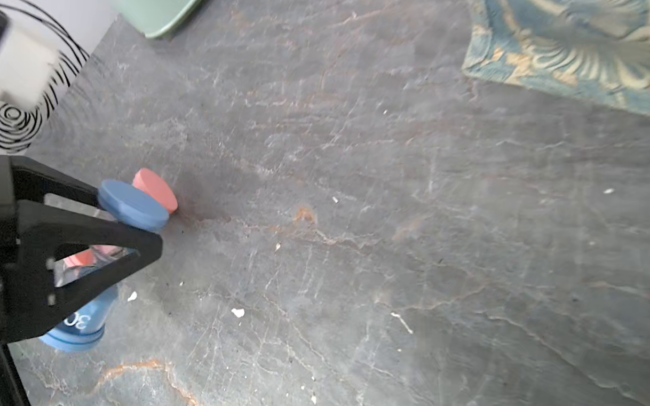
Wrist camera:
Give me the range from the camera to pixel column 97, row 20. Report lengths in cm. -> 57.1cm
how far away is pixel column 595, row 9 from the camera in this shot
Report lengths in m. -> 0.183m
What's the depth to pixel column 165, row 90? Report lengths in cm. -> 40.1cm
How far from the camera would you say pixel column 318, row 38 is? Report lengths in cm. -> 33.5cm
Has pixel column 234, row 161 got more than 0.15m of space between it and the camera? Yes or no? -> yes
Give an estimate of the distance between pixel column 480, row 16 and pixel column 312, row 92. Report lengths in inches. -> 5.1in
